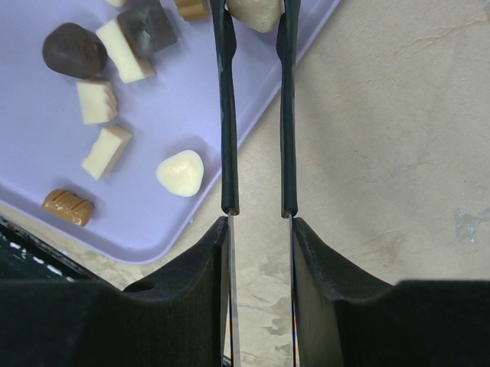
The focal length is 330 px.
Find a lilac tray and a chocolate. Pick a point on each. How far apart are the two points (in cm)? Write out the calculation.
Lilac tray: at (14, 141), depth ~ 23.4 cm
Chocolate: at (75, 55), depth ~ 19.4 cm
Gap across the image ~ 8.1 cm
Depth gap = 23.4 - 19.4 = 4.0 cm
Total distance = sqrt(gap across the image**2 + depth gap**2) = sqrt(8.1**2 + 4.0**2) = 9.0 cm
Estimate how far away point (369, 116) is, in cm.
24.0
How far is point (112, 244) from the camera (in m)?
0.268
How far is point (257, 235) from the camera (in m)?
0.275
